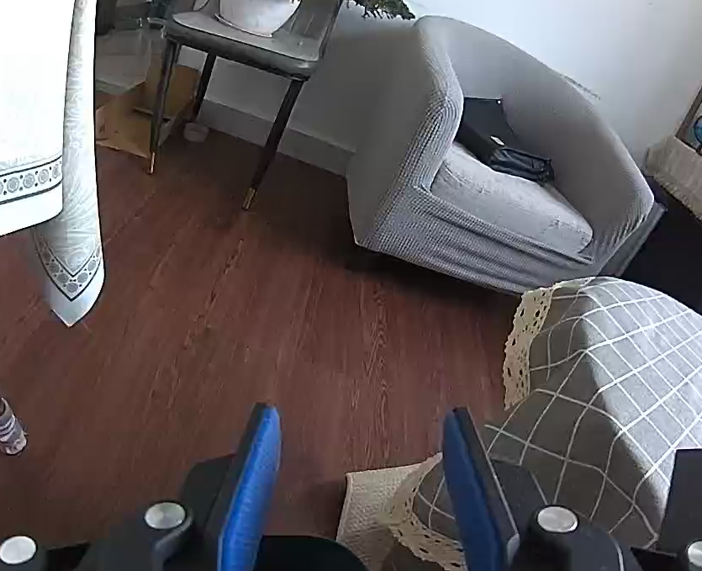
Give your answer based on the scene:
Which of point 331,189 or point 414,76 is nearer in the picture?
point 414,76

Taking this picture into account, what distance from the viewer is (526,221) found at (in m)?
1.19

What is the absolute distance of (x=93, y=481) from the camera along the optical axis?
0.63 metres

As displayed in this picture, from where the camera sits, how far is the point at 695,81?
4.894ft

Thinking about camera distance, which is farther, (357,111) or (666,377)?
(357,111)

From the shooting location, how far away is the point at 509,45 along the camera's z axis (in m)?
1.46

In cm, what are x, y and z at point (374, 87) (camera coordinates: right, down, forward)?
(7.5, -64.3, 159.2)

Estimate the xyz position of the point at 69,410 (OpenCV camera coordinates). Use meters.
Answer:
(-0.436, 0.192, 0.699)

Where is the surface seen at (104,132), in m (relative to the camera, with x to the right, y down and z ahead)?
(-0.730, -0.453, 1.362)

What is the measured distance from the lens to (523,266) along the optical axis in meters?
1.26

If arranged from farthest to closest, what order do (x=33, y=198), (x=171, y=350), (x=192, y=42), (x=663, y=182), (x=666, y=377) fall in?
(x=663, y=182) → (x=192, y=42) → (x=171, y=350) → (x=666, y=377) → (x=33, y=198)

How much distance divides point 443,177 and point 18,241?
0.94 meters

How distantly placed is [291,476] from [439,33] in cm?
110.9

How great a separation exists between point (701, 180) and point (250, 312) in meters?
1.46

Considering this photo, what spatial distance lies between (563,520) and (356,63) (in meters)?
1.65

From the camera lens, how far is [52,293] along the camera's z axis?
0.45 metres

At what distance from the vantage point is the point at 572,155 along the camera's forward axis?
136.4cm

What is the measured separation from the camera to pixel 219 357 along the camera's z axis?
0.92 metres

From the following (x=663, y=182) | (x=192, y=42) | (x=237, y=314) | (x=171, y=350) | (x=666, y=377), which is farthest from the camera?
(x=663, y=182)

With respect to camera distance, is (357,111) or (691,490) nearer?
(691,490)

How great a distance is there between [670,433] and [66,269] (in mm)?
529

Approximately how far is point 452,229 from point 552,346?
802mm

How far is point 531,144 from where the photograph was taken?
4.761ft
